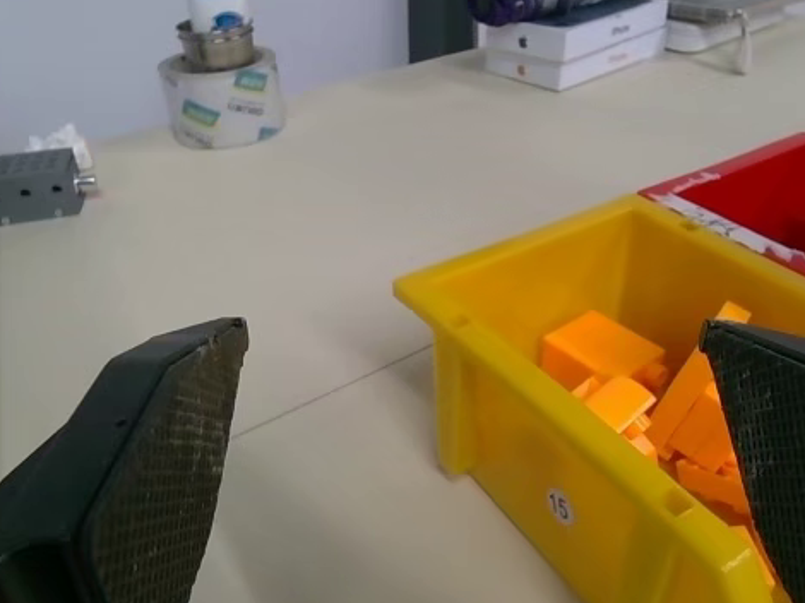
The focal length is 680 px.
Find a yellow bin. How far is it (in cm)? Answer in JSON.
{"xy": [677, 590], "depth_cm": 16.1}
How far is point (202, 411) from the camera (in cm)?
8.4
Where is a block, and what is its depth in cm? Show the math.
Position in the image: (590, 346)
Edges: (540, 359), (641, 337)
Apparent size = √((641 - 540)² + (359 - 337)²) = 103 px
Physical size ≈ 4.1 cm
Depth = focal length · physical size / apparent size = 680 · 4.1 / 103 = 27.1 cm
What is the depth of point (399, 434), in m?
0.28
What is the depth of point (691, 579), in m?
0.15
